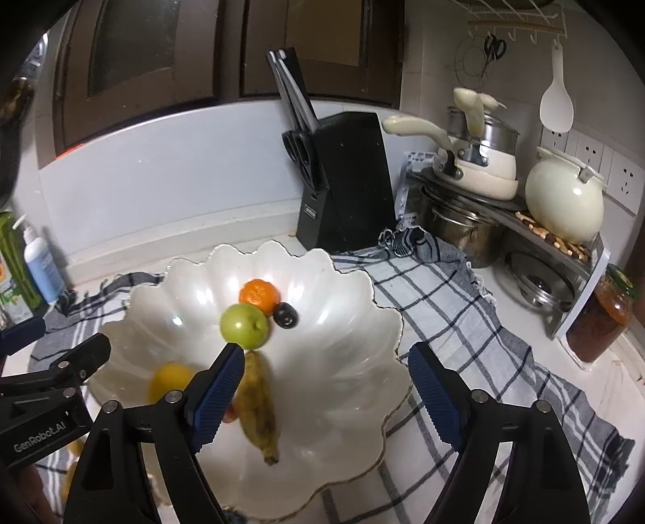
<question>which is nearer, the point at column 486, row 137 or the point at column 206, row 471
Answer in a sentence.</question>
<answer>The point at column 206, row 471 is closer.</answer>
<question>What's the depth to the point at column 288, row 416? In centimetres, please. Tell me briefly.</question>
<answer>Roughly 19.3cm.</answer>
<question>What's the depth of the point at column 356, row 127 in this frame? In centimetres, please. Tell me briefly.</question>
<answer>Close to 29.6cm.</answer>
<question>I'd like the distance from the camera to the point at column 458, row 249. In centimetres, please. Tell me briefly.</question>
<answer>Roughly 38.2cm from the viewpoint.</answer>
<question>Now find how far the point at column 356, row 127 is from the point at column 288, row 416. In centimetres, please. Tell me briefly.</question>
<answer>Estimated: 35.2cm.</answer>
